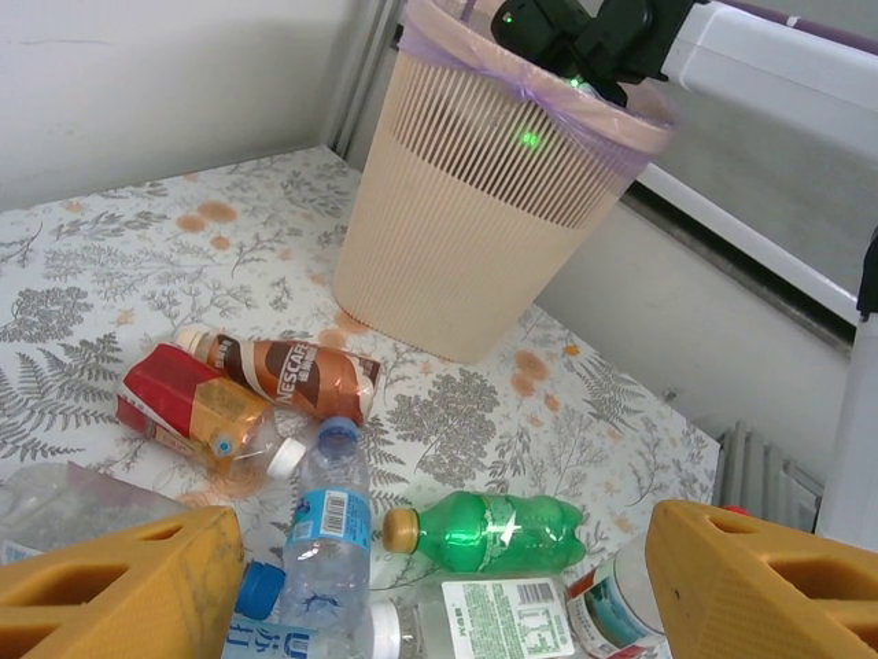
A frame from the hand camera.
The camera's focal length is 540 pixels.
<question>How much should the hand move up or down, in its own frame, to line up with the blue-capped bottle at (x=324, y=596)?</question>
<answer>Move the gripper 202 millimeters down.</answer>
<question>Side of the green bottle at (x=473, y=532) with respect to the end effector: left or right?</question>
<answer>The green bottle at (x=473, y=532)? right.</answer>
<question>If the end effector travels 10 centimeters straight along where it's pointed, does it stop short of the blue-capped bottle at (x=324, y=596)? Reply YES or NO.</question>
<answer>YES</answer>
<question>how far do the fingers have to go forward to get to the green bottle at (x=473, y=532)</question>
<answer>The green bottle at (x=473, y=532): 215 millimeters.</answer>
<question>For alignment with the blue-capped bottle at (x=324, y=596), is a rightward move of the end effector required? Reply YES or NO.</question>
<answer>NO</answer>
